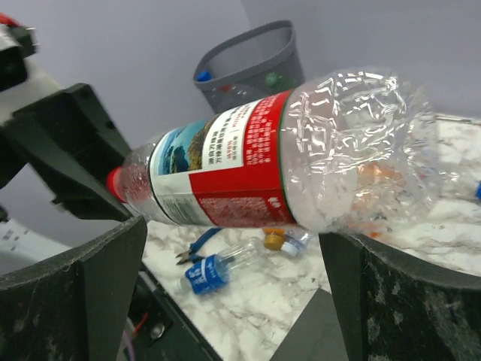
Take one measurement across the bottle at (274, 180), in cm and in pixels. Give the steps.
Real size ≈ 5.2 cm
Edge pixels: (267, 97), (278, 226)
Size in the image = √((278 - 267)² + (226 - 97)²) = 129 px
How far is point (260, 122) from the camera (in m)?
0.110
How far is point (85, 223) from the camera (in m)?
0.813
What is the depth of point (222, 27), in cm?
89.3
